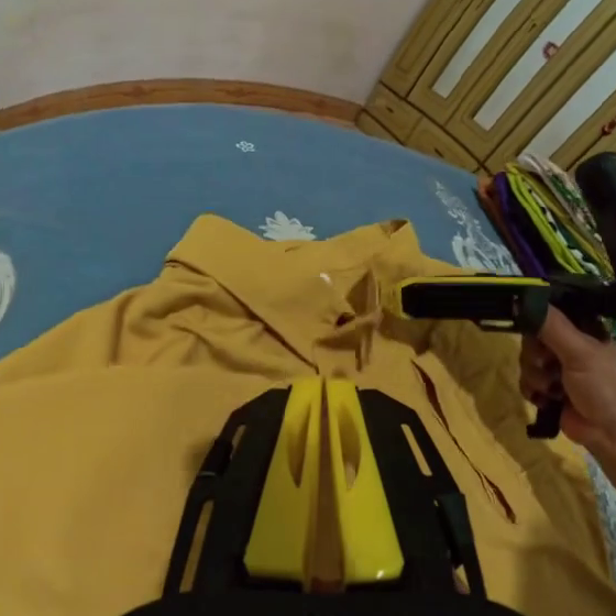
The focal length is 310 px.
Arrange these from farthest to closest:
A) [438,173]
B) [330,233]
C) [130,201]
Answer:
[438,173] → [330,233] → [130,201]

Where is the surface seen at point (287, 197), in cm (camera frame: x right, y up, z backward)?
(-2.9, 15.4, -42.4)

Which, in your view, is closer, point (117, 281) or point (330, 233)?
point (117, 281)

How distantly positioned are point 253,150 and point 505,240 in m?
0.611

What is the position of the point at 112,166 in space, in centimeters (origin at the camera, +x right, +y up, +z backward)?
(-25.4, 20.1, -35.3)

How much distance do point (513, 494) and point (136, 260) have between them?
481 mm

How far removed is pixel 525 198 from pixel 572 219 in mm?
120

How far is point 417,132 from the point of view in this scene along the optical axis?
2.143 m

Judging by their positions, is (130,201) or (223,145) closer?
(130,201)

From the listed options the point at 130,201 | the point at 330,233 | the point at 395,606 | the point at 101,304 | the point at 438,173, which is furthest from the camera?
the point at 438,173

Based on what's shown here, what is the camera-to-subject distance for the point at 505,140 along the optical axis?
1587 millimetres

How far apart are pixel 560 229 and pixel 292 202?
0.585 metres

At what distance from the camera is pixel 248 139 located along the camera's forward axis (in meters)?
0.481

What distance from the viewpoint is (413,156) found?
72.3 cm

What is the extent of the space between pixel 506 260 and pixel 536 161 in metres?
0.269

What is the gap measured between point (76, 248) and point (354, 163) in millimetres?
475

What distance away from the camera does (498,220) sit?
678mm

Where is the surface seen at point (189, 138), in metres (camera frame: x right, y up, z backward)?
(-0.179, 0.270, -0.434)

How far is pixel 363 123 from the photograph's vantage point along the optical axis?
8.427 ft

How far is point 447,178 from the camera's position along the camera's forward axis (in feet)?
2.427

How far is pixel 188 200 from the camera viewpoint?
0.357m

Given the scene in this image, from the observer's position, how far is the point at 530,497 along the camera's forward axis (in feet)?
0.860

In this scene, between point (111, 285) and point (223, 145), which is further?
point (223, 145)
